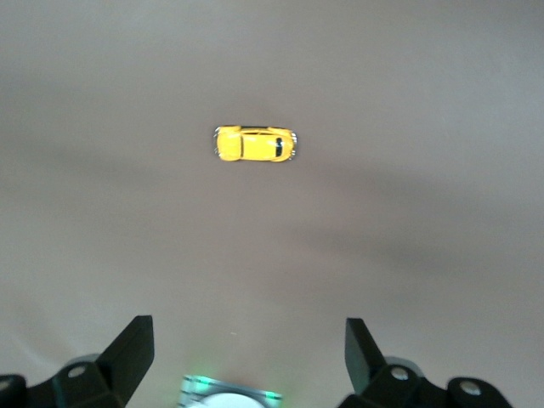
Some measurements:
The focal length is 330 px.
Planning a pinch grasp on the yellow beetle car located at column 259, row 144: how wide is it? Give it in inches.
1.8

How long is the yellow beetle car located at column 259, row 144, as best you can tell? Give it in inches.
4.4

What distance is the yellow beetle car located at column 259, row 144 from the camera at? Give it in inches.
17.2

